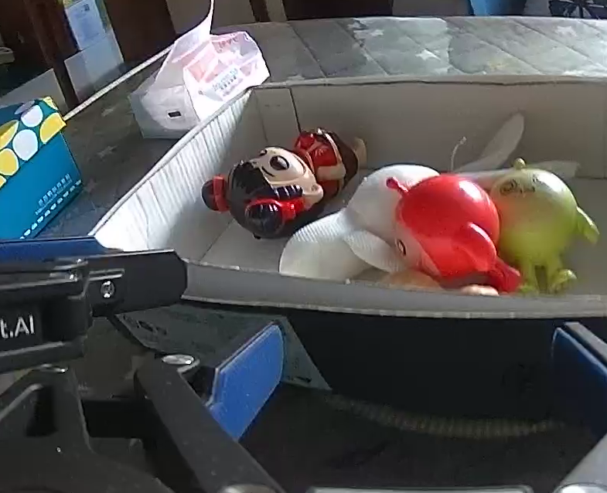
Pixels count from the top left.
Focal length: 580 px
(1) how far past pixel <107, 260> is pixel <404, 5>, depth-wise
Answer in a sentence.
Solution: It's 111.0 centimetres deeper.
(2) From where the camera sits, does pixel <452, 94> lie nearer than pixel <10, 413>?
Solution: No.
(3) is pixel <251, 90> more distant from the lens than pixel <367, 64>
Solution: No.
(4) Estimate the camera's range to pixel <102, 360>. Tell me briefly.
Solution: About 32.2 centimetres.
